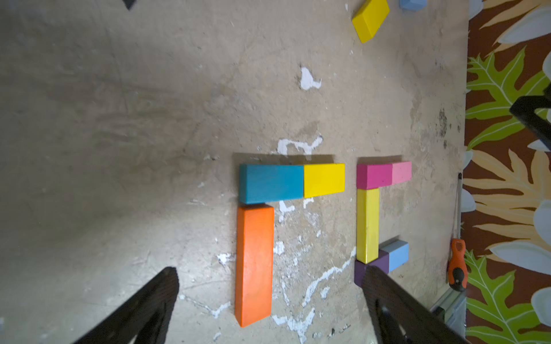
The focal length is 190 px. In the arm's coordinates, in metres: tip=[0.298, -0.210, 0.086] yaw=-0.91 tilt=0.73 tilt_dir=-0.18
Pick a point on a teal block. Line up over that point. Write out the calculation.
Teal block: at (268, 183)
Where the gripper would land: (223, 234)
Error right in the picture: about 0.034 m
Error up in the picture: about 0.038 m
Picture right, in the arm's axes = (cos(yaw), sin(yaw)) = (cos(-0.91), sin(-0.91)) = (0.614, -0.790)
Picture up, in the arm's axes = (-sin(yaw), cos(yaw)) = (0.790, 0.614)
Move = error right * picture right + error up * picture up = 0.034 * (0.614, -0.790) + 0.038 * (0.790, 0.614) = (0.051, -0.004) m
Goal = tip + move = (0.298, -0.210) + (0.051, -0.004) = (0.349, -0.214) m
Length of the move = sqrt(0.051^2 + (-0.004)^2) = 0.051 m
Already lined up (within 0.02 m)? 0.051 >= 0.02, so no
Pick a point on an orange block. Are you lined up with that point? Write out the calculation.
Orange block: at (255, 216)
Where the gripper would land: (223, 234)
Error right in the picture: about 0.022 m
Error up in the picture: about 0.013 m
Picture right, in the arm's axes = (cos(yaw), sin(yaw)) = (cos(-0.91), sin(-0.91)) = (0.614, -0.790)
Picture up, in the arm's axes = (-sin(yaw), cos(yaw)) = (0.790, 0.614)
Move = error right * picture right + error up * picture up = 0.022 * (0.614, -0.790) + 0.013 * (0.790, 0.614) = (0.024, -0.009) m
Goal = tip + move = (0.298, -0.210) + (0.024, -0.009) = (0.322, -0.219) m
Length of the move = sqrt(0.024^2 + (-0.009)^2) = 0.026 m
Lined up (within 0.02 m)? 0.026 >= 0.02, so no
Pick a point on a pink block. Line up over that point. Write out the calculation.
Pink block: at (374, 176)
Where the gripper would land: (223, 234)
Error right in the picture: about 0.191 m
Error up in the picture: about 0.039 m
Picture right, in the arm's axes = (cos(yaw), sin(yaw)) = (cos(-0.91), sin(-0.91)) = (0.614, -0.790)
Picture up, in the arm's axes = (-sin(yaw), cos(yaw)) = (0.790, 0.614)
Move = error right * picture right + error up * picture up = 0.191 * (0.614, -0.790) + 0.039 * (0.790, 0.614) = (0.148, -0.127) m
Goal = tip + move = (0.298, -0.210) + (0.148, -0.127) = (0.446, -0.337) m
Length of the move = sqrt(0.148^2 + (-0.127)^2) = 0.195 m
Already lined up (within 0.02 m)? 0.195 >= 0.02, so no
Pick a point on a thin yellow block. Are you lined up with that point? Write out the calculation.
Thin yellow block: at (368, 196)
Where the gripper would land: (223, 234)
Error right in the picture: about 0.182 m
Error up in the picture: about 0.016 m
Picture right, in the arm's axes = (cos(yaw), sin(yaw)) = (cos(-0.91), sin(-0.91)) = (0.614, -0.790)
Picture up, in the arm's axes = (-sin(yaw), cos(yaw)) = (0.790, 0.614)
Move = error right * picture right + error up * picture up = 0.182 * (0.614, -0.790) + 0.016 * (0.790, 0.614) = (0.124, -0.134) m
Goal = tip + move = (0.298, -0.210) + (0.124, -0.134) = (0.422, -0.344) m
Length of the move = sqrt(0.124^2 + (-0.134)^2) = 0.183 m
Lined up (within 0.02 m)? 0.183 >= 0.02, so no
